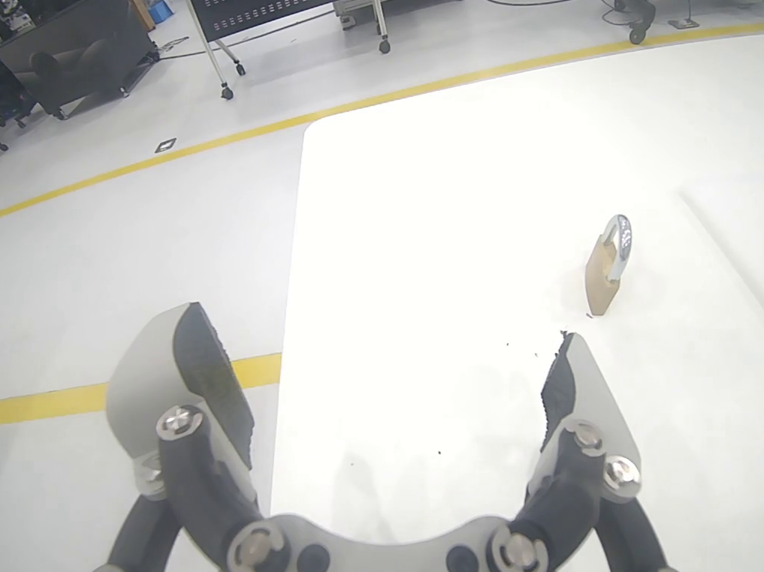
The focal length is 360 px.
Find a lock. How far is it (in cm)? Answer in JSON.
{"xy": [604, 278], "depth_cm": 23.2}
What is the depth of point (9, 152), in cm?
276.1
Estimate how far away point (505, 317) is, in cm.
26.0
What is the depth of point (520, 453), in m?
0.212
